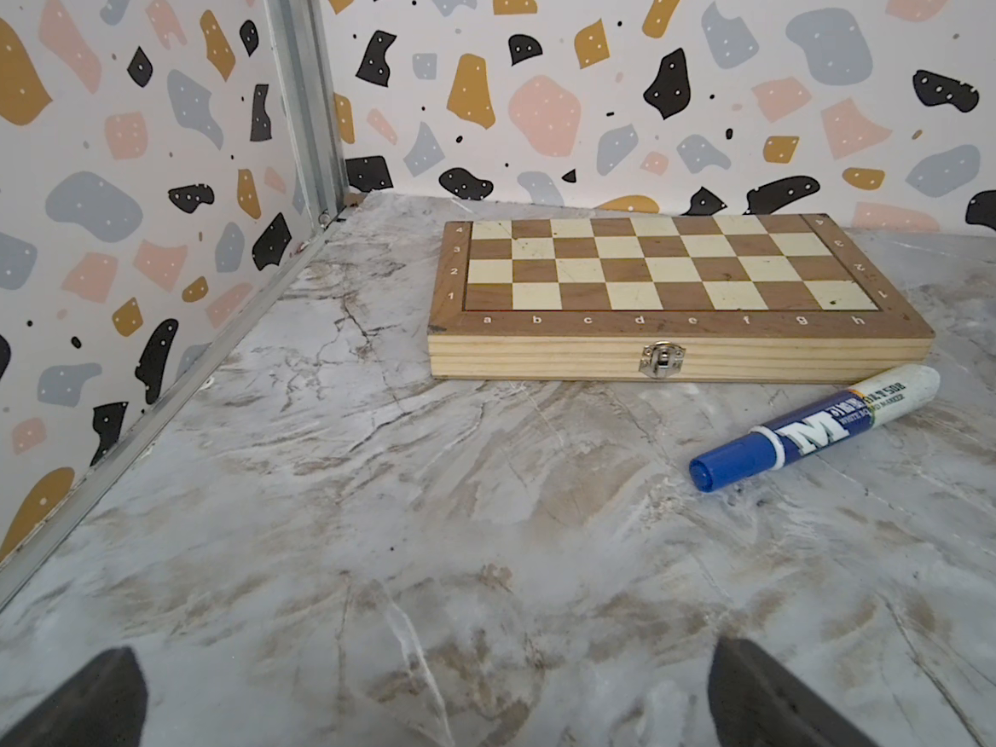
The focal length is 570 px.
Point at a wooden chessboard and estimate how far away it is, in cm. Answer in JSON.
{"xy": [761, 292], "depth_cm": 30.0}
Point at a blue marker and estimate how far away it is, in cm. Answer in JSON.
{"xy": [875, 402], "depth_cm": 25.1}
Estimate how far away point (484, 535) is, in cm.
23.7
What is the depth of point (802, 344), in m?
0.273
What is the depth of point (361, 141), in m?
0.521
